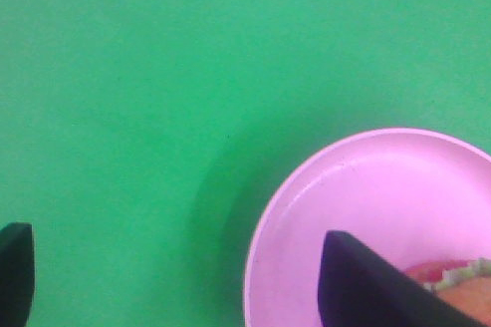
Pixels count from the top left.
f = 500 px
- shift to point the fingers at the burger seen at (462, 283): 14.7 cm to the right; 9.4 cm down
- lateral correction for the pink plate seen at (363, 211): 11.8 cm to the right
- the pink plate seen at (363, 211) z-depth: 31.8 cm
